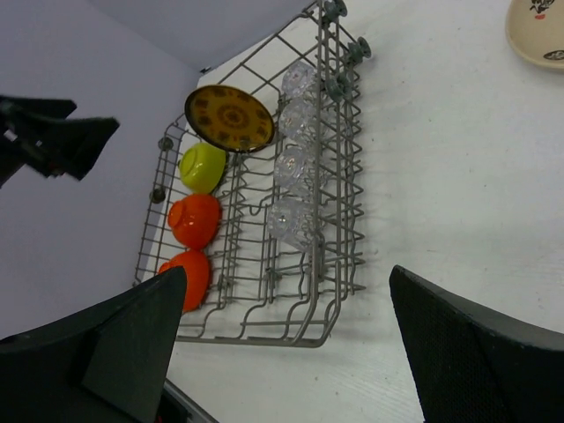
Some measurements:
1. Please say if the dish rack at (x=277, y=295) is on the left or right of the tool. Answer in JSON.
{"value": "left"}
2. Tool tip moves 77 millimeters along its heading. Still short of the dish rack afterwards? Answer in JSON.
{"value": true}
